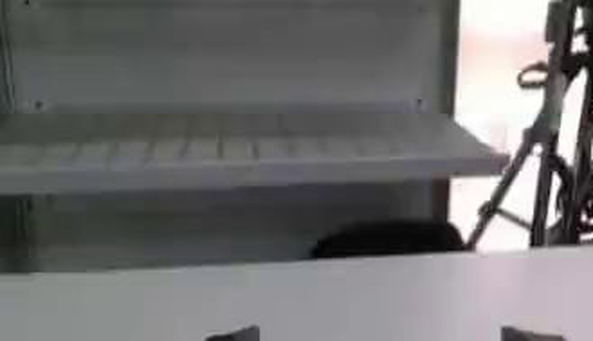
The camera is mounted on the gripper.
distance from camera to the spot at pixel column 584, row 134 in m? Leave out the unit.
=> 1.12
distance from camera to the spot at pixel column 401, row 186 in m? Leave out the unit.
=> 1.35
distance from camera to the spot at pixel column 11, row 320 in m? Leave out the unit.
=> 0.41
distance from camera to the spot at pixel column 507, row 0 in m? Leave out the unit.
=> 1.35
